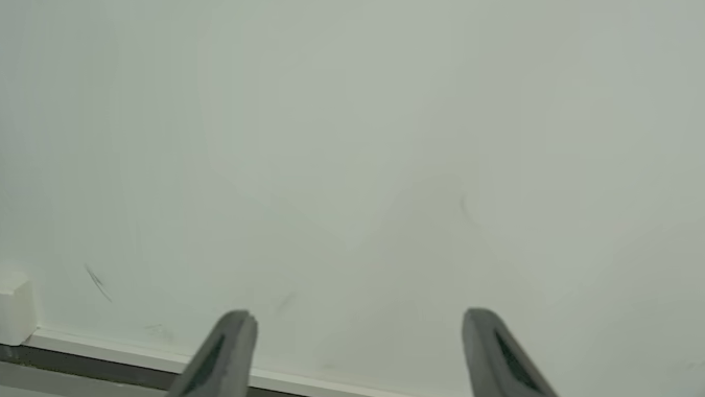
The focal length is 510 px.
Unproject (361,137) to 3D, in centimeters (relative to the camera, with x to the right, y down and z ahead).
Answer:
(1.0, -6.8, 60.0)

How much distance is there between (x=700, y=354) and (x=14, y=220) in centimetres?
94.4

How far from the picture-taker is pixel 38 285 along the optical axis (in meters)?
0.704

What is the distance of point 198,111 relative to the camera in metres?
0.605

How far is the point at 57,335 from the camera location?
28.42 inches

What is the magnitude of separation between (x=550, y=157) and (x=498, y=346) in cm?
54.1

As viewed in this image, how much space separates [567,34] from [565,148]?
0.118 metres

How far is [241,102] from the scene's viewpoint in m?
0.598

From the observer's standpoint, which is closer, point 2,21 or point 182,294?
point 2,21

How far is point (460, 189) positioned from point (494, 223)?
0.199ft

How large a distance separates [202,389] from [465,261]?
1.915 feet

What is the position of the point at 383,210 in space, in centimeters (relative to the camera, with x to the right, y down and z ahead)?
(3.7, 1.5, 62.7)

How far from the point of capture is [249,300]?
68.4 centimetres

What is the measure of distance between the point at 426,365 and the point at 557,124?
0.358 m

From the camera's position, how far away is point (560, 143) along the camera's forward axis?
1.918 ft

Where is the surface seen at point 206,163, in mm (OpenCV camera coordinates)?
(-177, -41, 624)

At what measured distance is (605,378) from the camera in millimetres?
686

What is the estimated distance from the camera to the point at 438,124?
0.589 m

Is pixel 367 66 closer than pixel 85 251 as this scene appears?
Yes

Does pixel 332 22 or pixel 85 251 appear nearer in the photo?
pixel 332 22

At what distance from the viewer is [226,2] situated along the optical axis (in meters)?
0.566
